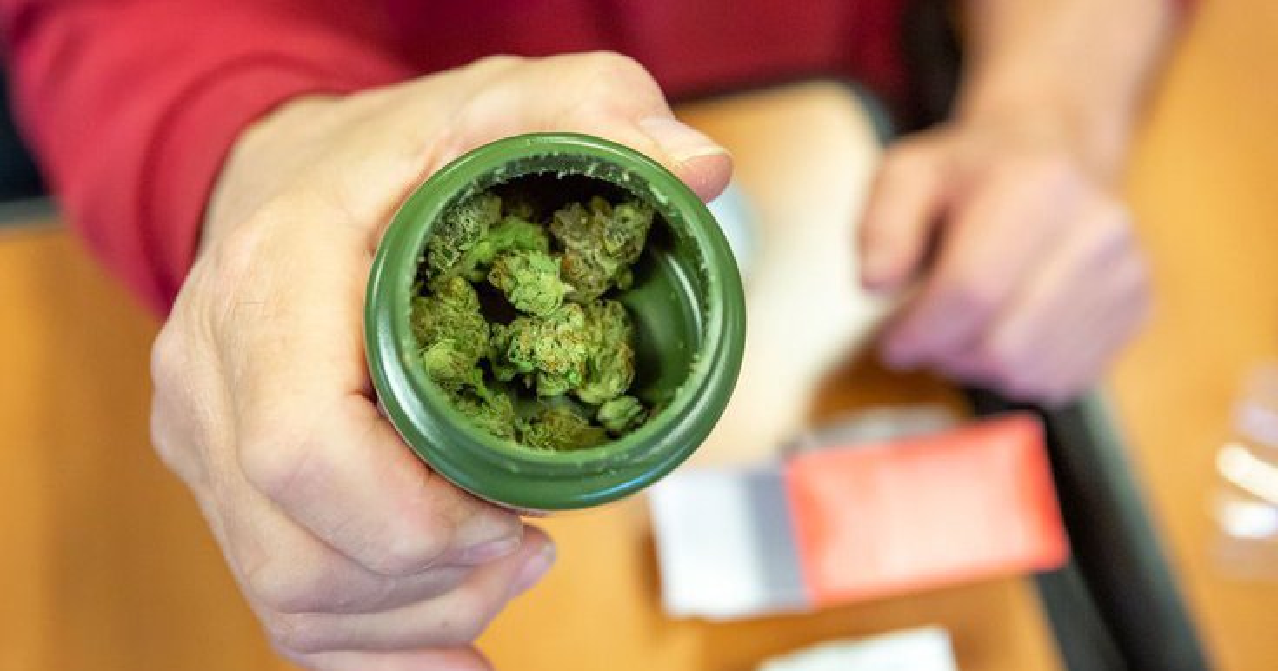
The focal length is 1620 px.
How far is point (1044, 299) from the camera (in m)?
0.51
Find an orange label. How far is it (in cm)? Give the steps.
Pixel: (925, 511)
Endpoints: (797, 532), (1054, 491)
Size in the image = √((1054 − 797)² + (532 − 491)²) = 260 px
Real size ≈ 7.6 cm
Distance = focal length × real size ÷ size in the image = 1620 × 7.6 ÷ 260 = 47.4 cm
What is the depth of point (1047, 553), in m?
0.47
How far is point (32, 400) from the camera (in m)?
0.48
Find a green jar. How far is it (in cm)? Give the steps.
Pixel: (658, 308)
Endpoints: (379, 402), (734, 263)
Size in the image = √((734 − 379)² + (402 − 263)²) = 381 px
Real size ≈ 6.6 cm
Distance = focal length × real size ÷ size in the image = 1620 × 6.6 ÷ 381 = 28.1 cm
